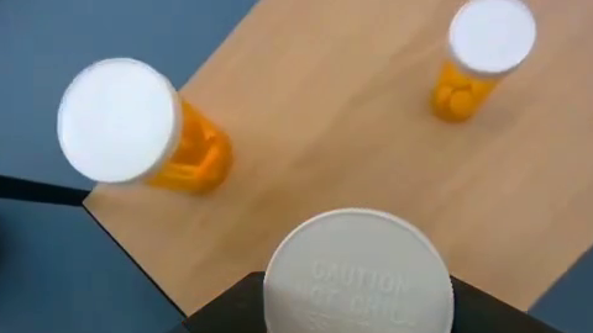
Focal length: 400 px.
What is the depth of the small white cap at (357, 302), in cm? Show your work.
Real size ~ 4.2 cm
Opposite edges: (264, 302), (452, 302)
Size in the image = 452 - 264 = 188 px
Distance from the camera = focal length * real size / size in the image = 400 * 4.2 / 188 = 8.9 cm
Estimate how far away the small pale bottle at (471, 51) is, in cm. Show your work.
Real size ~ 2.4 cm
Opposite edges: (449, 30), (501, 78)
Size in the image = sqrt((501 - 449)**2 + (78 - 30)**2) = 71 px
Distance from the camera = focal length * real size / size in the image = 400 * 2.4 / 71 = 13.5 cm
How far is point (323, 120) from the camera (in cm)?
20.9
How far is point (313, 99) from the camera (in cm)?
21.0
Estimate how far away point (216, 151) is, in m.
0.19
